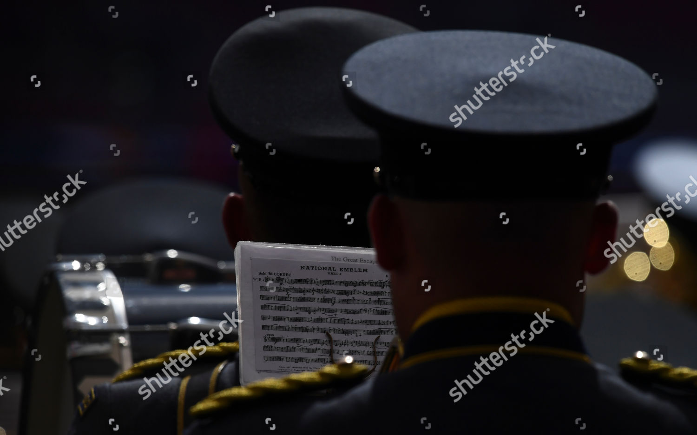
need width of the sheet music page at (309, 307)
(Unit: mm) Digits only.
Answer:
139
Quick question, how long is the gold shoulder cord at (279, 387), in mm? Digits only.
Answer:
150
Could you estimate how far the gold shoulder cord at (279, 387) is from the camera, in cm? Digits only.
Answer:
106.9
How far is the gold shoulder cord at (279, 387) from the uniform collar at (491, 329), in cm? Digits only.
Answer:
17.9
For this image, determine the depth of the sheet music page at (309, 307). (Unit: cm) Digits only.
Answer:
120.9
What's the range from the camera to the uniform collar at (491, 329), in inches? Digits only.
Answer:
40.3
